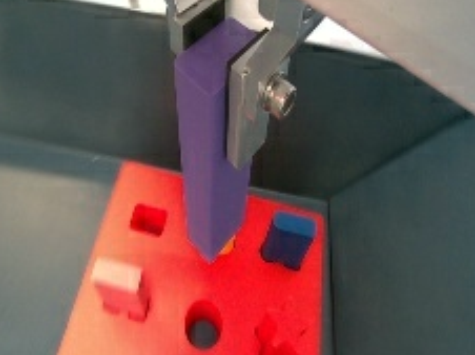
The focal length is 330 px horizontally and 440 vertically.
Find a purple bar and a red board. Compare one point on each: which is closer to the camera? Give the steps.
Purple bar: pixel (215, 192), depth ≈ 16.3 cm
Red board: pixel (120, 351), depth ≈ 29.4 cm
Comparison: 16.3 < 29.4
Closer to the camera: purple bar
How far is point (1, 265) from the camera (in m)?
0.374
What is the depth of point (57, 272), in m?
0.373
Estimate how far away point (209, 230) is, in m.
0.180
